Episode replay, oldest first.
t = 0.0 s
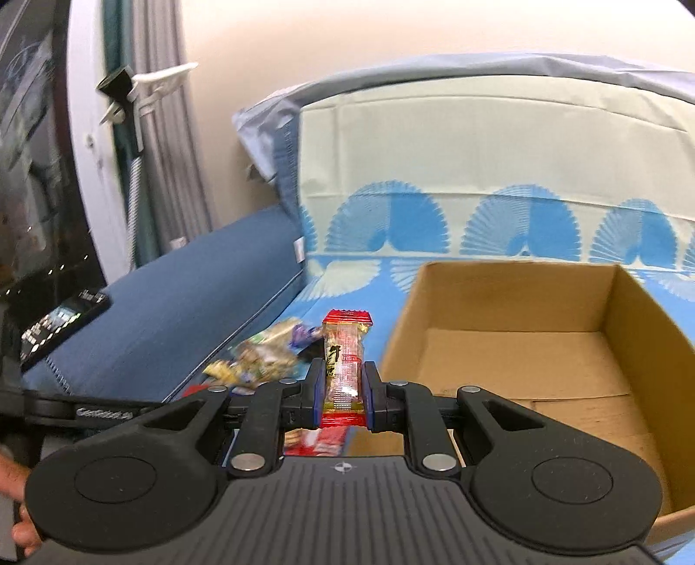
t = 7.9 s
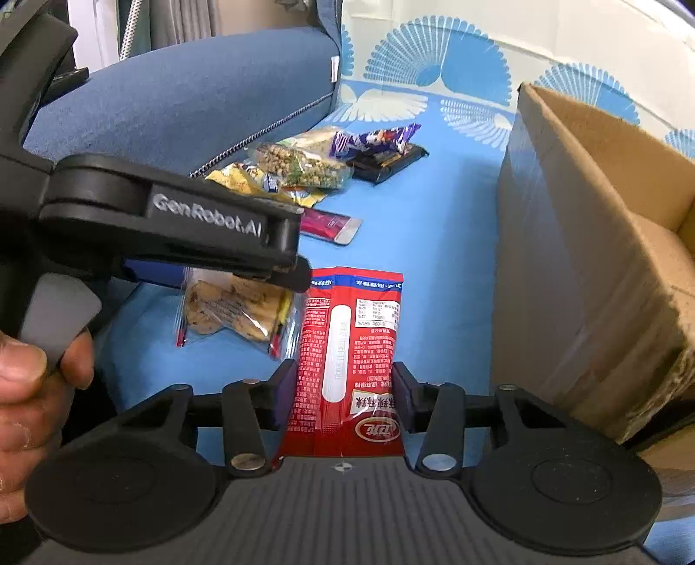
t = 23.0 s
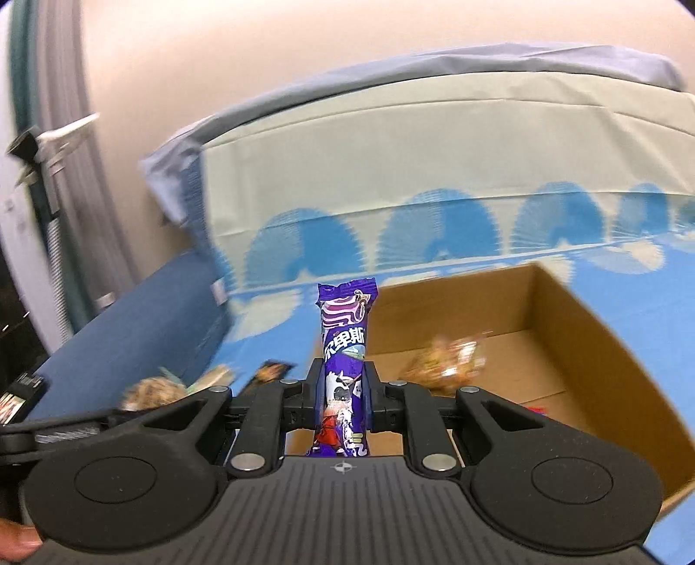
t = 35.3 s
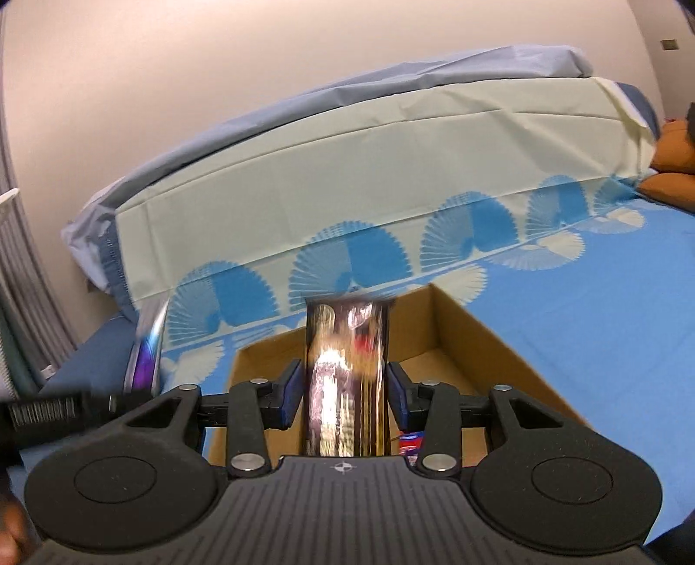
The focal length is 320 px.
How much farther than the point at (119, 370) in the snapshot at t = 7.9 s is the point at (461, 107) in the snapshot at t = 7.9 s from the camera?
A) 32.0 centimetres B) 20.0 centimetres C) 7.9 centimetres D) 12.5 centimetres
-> A) 32.0 centimetres
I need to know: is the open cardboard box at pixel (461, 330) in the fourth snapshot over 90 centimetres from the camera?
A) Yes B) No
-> B) No
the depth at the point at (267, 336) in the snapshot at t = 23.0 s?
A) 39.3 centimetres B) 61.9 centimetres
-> B) 61.9 centimetres
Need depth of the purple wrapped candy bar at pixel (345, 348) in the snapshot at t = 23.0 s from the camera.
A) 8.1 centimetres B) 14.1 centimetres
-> B) 14.1 centimetres
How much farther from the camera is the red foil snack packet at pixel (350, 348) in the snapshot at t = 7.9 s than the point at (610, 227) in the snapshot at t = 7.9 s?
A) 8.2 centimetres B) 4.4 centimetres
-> A) 8.2 centimetres
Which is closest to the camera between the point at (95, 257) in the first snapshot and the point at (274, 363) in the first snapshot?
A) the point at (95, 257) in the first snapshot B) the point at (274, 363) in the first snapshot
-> B) the point at (274, 363) in the first snapshot
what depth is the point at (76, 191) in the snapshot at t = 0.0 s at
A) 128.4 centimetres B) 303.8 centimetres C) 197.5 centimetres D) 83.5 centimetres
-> D) 83.5 centimetres
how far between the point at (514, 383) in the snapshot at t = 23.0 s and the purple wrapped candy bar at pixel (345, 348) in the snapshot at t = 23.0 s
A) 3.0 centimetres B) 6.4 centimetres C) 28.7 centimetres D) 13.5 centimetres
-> C) 28.7 centimetres
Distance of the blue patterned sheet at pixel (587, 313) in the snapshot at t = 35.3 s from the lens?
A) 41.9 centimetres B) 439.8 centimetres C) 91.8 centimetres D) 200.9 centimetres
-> A) 41.9 centimetres
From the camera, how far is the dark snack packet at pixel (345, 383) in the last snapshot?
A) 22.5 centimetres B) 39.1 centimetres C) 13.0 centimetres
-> C) 13.0 centimetres
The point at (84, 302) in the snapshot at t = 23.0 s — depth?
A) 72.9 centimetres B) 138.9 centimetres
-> A) 72.9 centimetres
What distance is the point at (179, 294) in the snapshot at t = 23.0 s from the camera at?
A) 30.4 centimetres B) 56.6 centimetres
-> B) 56.6 centimetres
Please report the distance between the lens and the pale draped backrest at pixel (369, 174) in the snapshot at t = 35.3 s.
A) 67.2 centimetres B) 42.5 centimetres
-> A) 67.2 centimetres
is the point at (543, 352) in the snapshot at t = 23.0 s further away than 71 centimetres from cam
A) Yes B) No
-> B) No
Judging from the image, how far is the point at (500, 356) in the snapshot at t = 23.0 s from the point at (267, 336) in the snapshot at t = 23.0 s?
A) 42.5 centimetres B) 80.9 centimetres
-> A) 42.5 centimetres
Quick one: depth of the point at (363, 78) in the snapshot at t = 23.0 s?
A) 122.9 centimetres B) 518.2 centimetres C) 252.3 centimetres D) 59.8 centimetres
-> D) 59.8 centimetres
